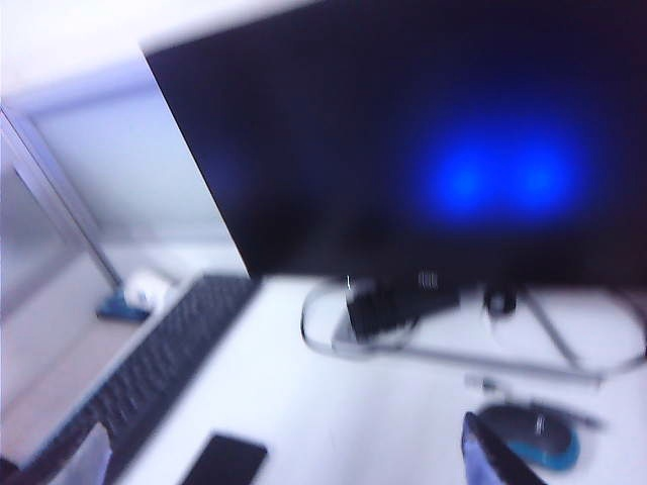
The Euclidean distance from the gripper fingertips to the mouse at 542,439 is 16.5 inches.
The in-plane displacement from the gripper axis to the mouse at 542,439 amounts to 8.0 inches right and 11.8 inches down.
